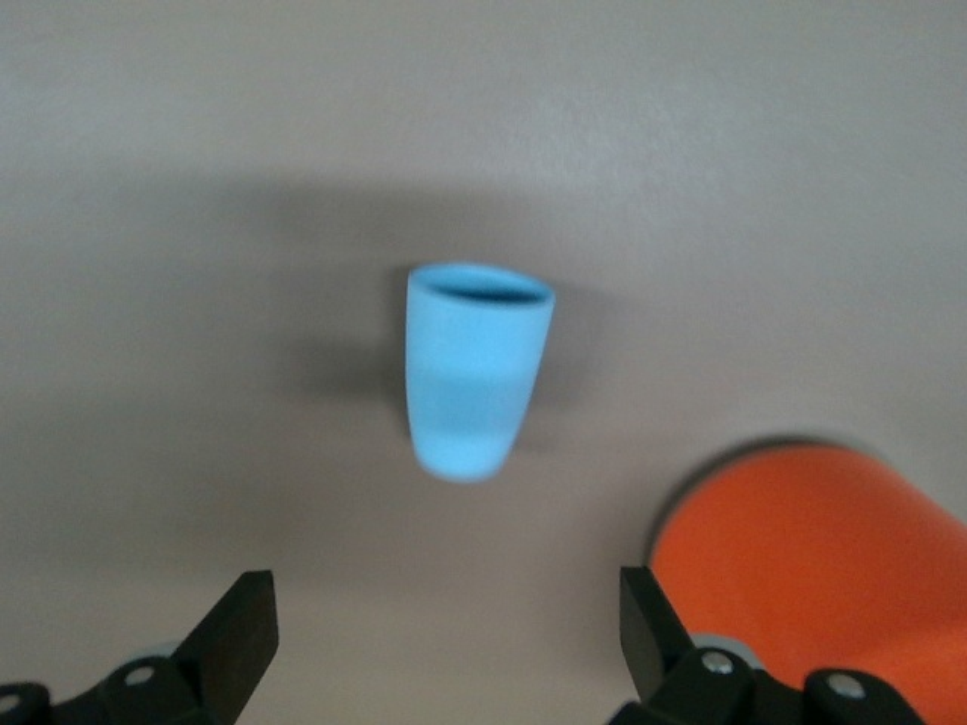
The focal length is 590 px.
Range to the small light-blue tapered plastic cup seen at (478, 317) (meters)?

0.279 meters

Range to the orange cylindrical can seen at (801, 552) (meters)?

0.275 meters

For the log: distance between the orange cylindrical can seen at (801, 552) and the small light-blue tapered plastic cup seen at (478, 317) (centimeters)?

19.0 centimeters

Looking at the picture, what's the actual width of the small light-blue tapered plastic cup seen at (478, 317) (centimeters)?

6.9 centimeters

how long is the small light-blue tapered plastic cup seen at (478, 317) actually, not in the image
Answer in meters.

0.122 meters

